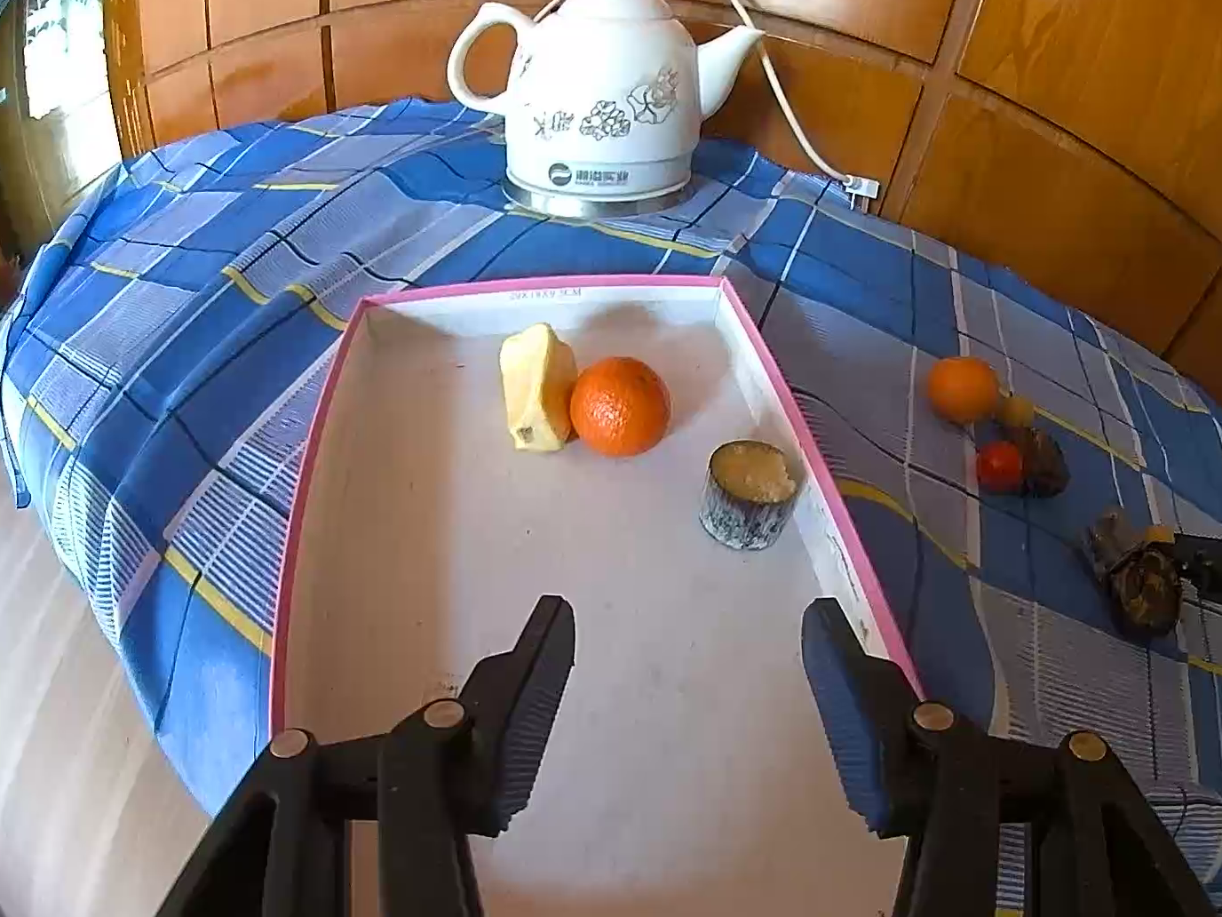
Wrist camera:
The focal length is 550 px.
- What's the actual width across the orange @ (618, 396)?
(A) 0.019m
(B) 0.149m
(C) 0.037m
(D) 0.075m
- C
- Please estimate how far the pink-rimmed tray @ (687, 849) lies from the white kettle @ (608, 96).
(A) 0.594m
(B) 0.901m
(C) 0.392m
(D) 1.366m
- C
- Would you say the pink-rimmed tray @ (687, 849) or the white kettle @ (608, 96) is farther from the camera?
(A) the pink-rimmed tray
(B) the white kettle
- B
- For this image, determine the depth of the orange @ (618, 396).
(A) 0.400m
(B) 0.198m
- B
